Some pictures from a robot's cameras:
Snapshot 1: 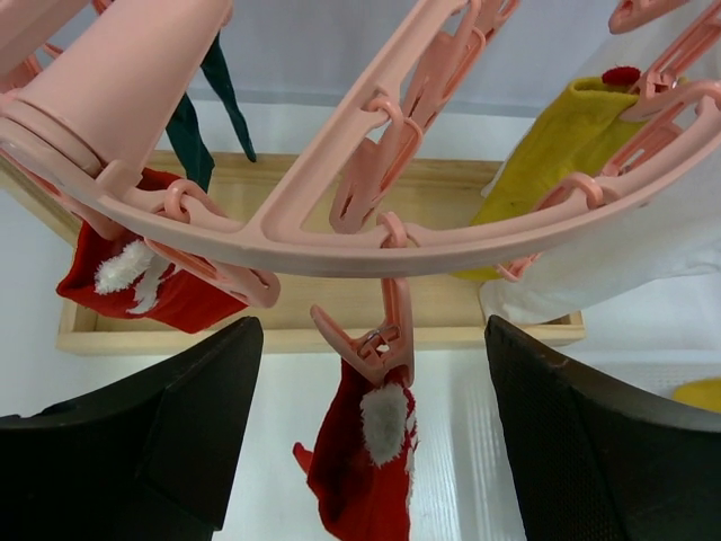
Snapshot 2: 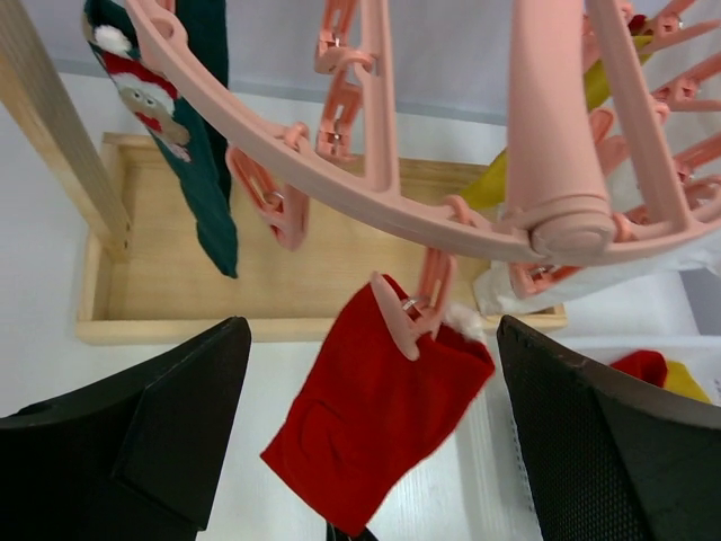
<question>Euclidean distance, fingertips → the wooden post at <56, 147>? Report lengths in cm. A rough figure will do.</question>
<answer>28</answer>
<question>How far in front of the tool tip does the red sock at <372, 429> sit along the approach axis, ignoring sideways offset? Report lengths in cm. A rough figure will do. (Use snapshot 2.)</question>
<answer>1</answer>
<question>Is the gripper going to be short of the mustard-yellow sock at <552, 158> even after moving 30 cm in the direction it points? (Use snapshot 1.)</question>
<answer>no</answer>
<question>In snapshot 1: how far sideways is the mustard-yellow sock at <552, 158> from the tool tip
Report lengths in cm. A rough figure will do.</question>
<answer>11 to the right</answer>
